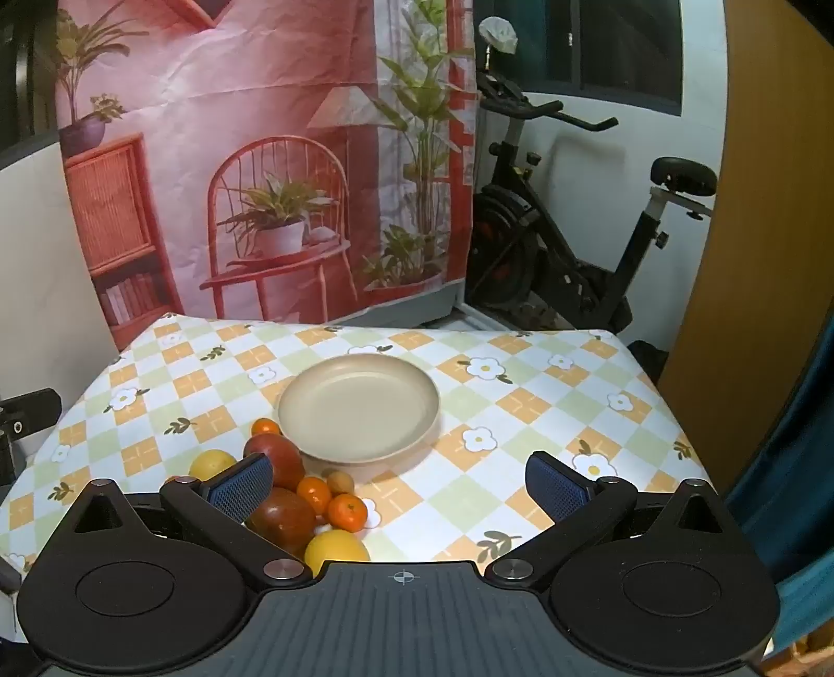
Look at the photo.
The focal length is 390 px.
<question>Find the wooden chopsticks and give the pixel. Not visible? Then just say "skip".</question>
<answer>skip</answer>
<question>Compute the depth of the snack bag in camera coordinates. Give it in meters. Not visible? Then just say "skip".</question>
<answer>skip</answer>
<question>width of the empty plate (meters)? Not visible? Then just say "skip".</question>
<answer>0.195 meters</answer>
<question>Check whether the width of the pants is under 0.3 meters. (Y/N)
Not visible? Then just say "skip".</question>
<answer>skip</answer>
